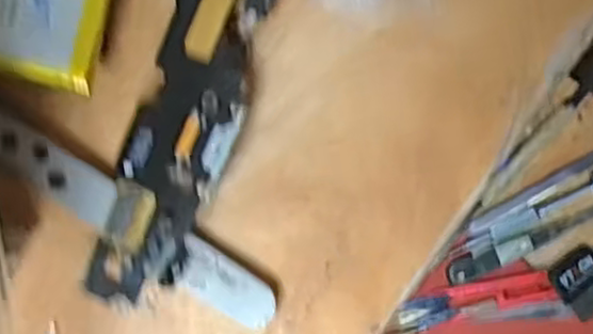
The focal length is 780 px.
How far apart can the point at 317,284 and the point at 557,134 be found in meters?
0.412

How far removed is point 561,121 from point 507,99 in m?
0.400

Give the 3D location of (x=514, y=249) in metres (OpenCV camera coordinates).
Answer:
(0.143, 0.054, 0.513)

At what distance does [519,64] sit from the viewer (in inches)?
5.80

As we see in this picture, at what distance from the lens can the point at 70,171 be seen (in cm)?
15.0

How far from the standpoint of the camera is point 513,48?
0.148 metres

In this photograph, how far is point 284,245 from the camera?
0.149 metres

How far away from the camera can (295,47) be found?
0.152m

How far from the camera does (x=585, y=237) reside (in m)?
0.520

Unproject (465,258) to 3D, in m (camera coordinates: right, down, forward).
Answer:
(0.111, 0.060, 0.512)

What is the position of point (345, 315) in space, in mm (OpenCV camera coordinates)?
(9, 28, 148)

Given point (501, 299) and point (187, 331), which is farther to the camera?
point (501, 299)

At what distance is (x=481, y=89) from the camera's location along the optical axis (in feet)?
0.486

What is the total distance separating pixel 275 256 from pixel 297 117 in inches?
1.06

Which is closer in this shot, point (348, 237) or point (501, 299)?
point (348, 237)

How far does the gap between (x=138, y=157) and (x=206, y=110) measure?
15 millimetres

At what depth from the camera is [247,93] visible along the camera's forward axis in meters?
0.152

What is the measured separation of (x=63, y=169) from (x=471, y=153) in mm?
78

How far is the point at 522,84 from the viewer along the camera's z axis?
14.7cm

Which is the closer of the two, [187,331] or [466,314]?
[187,331]
